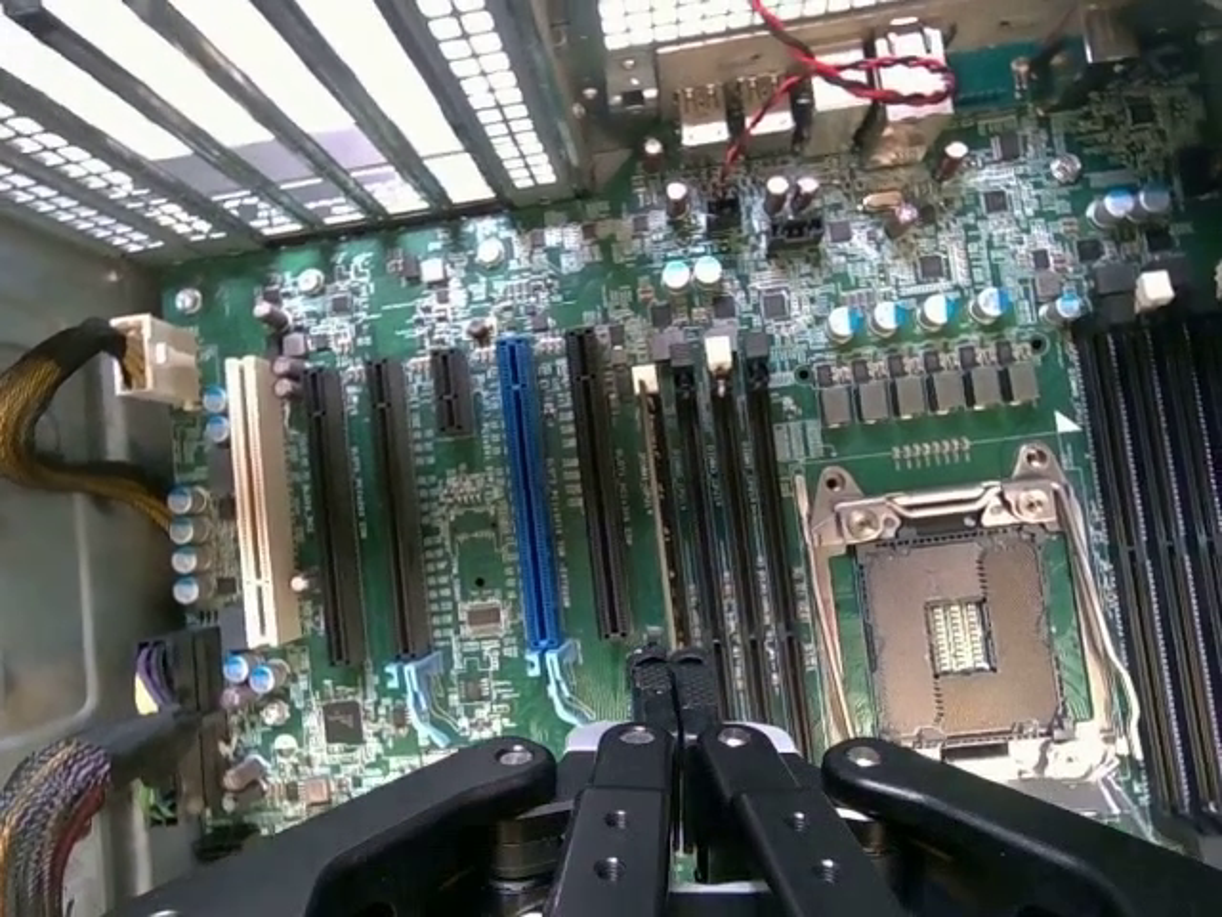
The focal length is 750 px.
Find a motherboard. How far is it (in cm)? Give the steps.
Position in the image: (493, 457)
Edges: (176, 439), (1090, 441)
Size in pixels = √((1090 - 176)² + (441 - 439)²) = 914 px
Real size ≈ 27.5 cm
Depth = focal length × real size / size in pixels = 750 × 27.5 / 914 = 22.6 cm
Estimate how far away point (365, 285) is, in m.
0.235
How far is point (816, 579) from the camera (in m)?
0.204
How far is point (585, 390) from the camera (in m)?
0.217
